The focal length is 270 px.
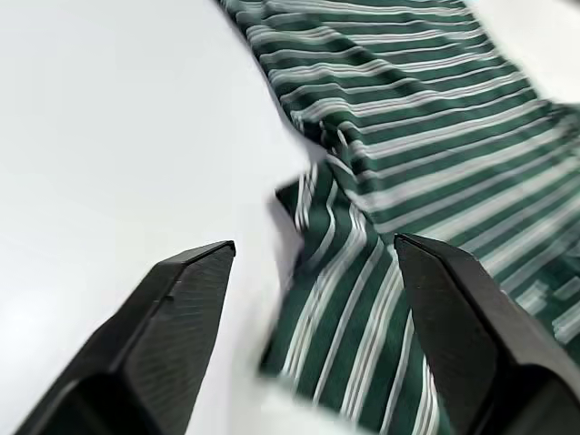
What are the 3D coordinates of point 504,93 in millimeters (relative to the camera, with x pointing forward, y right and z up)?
(327, 255, 147)

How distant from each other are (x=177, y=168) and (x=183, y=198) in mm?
23

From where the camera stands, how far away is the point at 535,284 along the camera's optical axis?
22.0 cm

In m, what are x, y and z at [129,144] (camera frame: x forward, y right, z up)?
(0.183, -0.103, 0.047)

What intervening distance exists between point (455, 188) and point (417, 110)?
8.4 cm

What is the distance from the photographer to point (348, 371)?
150 millimetres

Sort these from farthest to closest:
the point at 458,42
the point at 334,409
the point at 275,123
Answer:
the point at 458,42, the point at 275,123, the point at 334,409

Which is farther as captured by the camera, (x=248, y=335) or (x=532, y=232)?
(x=532, y=232)

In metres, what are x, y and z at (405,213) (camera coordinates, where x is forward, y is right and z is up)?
(0.214, 0.090, 0.003)

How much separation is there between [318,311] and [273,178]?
9.7 centimetres

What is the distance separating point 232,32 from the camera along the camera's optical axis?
0.249 meters

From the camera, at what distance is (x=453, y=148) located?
0.261 meters

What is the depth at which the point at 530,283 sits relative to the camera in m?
0.220

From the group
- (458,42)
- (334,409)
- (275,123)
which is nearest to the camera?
(334,409)

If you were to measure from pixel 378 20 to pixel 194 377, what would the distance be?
1.211 ft

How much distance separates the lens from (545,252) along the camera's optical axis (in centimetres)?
23.3

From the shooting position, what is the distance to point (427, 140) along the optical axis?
0.255 metres

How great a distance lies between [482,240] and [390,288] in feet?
0.377

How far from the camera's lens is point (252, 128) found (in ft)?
0.712

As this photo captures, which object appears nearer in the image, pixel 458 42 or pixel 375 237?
pixel 375 237

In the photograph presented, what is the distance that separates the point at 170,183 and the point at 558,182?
0.367m

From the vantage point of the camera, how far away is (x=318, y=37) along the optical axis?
26.5 centimetres
